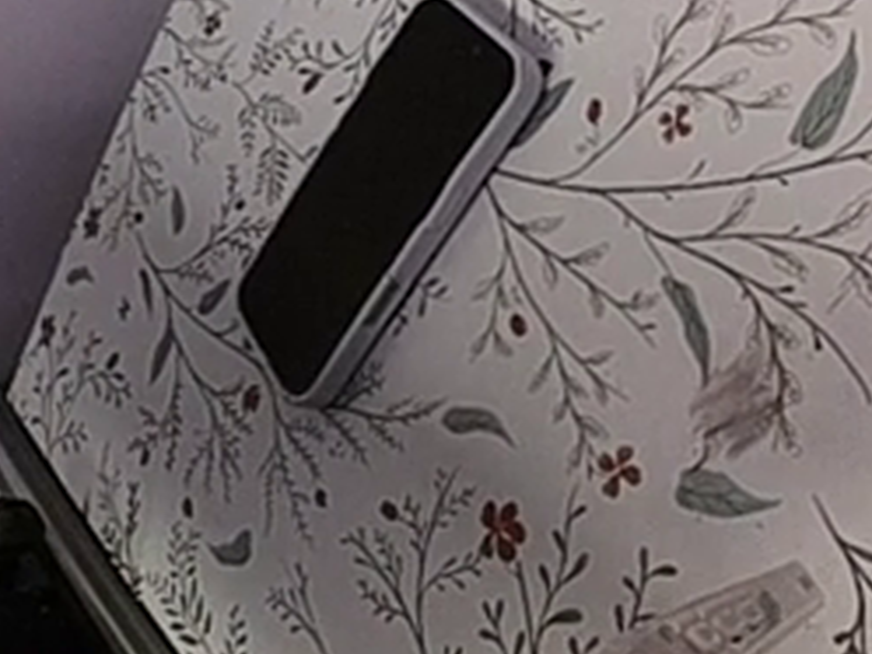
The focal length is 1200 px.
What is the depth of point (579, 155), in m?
0.373
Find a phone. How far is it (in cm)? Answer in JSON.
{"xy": [457, 89], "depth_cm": 40.2}
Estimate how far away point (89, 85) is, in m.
0.664
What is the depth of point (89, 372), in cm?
56.0
